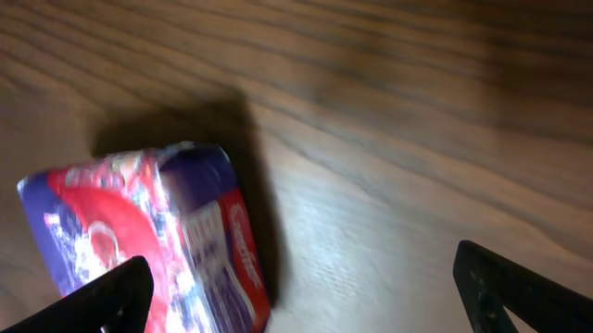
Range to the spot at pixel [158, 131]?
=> 19.1 cm.
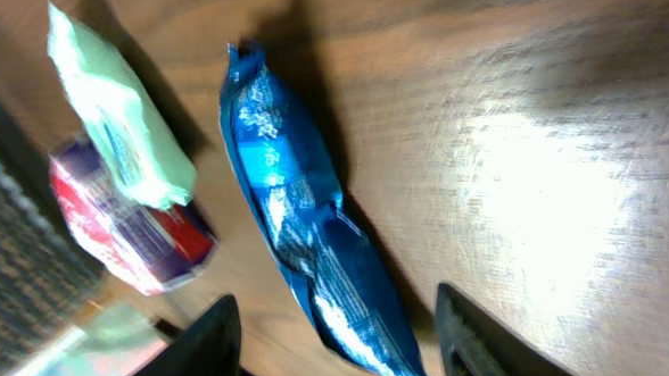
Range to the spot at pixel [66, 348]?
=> 94.5 cm.
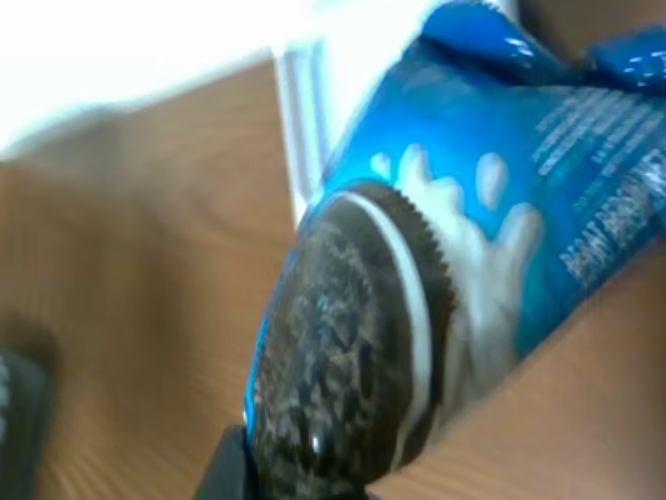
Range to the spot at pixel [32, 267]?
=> 61.4 cm.
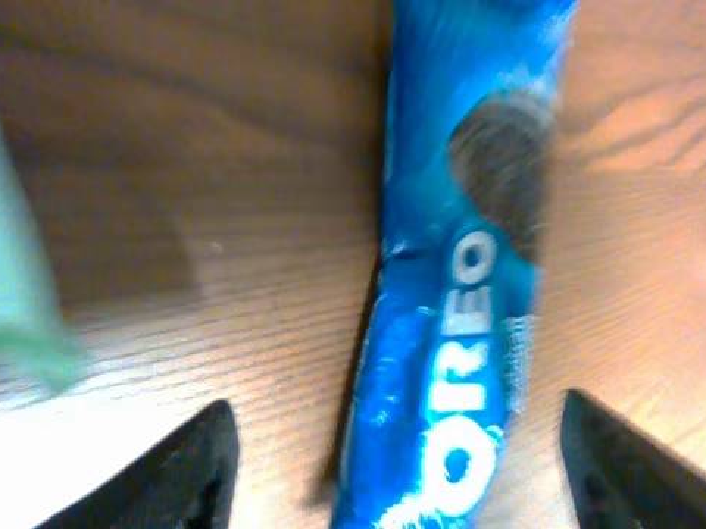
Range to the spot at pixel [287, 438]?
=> 15.4 cm.
